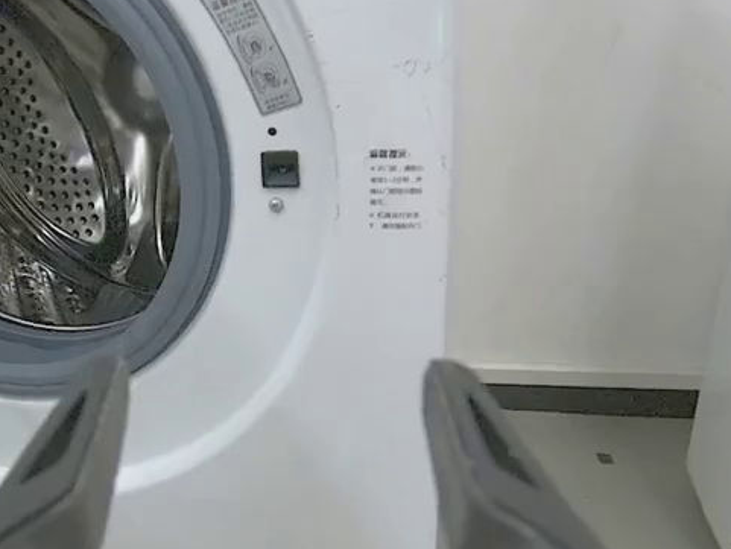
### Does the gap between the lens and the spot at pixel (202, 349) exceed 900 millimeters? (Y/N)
N

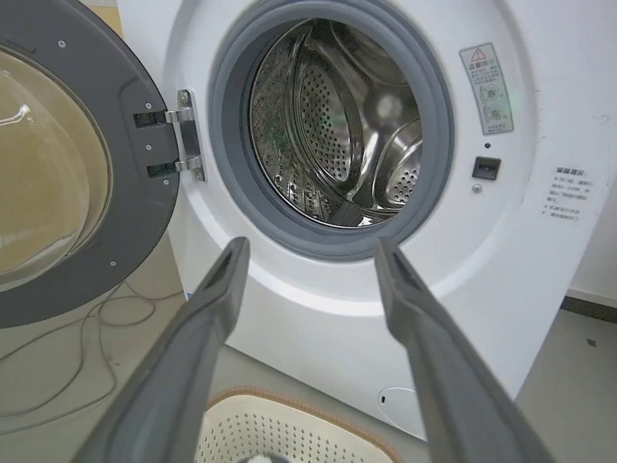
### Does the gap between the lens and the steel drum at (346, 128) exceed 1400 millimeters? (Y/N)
N

